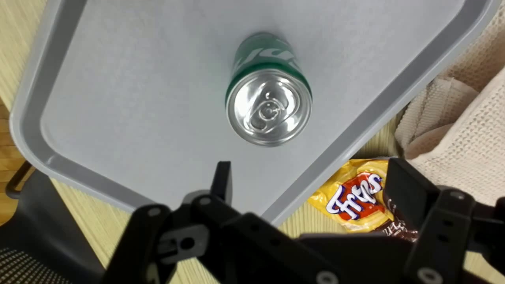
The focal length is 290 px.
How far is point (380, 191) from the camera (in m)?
0.316
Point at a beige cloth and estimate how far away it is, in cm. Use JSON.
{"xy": [449, 135], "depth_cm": 25.0}
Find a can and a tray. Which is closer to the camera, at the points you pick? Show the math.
Can: pixel (269, 94), depth ≈ 17.5 cm
Tray: pixel (121, 129), depth ≈ 30.4 cm
Comparison: 17.5 < 30.4
Closer: can
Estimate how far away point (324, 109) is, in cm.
29.4
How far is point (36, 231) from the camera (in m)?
0.749
